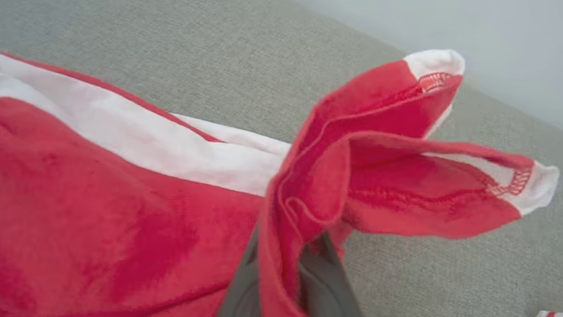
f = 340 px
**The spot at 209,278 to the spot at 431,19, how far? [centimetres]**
43.8 centimetres

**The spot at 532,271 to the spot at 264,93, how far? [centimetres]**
23.5 centimetres

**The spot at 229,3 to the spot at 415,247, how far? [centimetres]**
26.6 centimetres

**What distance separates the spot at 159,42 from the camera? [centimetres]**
27.5 centimetres

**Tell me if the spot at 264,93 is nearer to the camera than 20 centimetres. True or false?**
false

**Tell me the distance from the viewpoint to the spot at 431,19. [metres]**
0.450 metres

